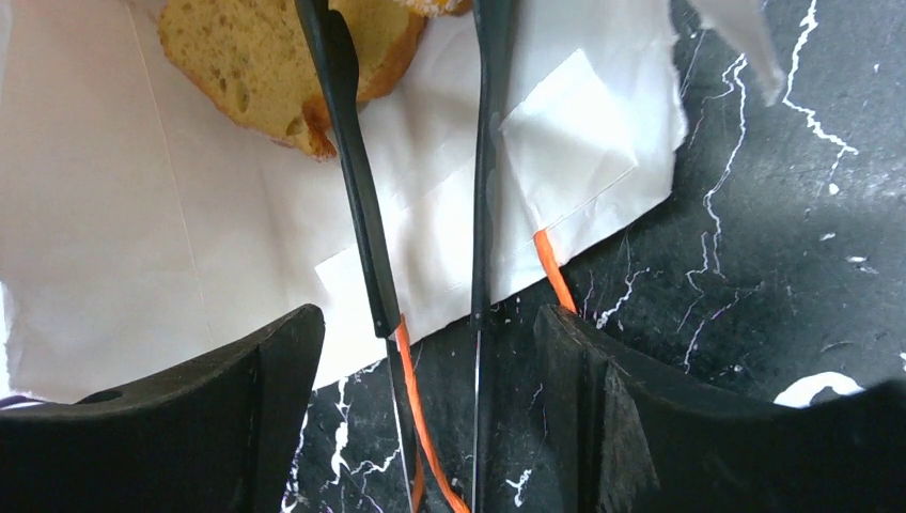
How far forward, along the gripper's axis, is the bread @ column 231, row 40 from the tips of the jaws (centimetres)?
10.8 centimetres.
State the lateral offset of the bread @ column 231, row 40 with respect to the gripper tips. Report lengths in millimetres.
Left by 81 millimetres.
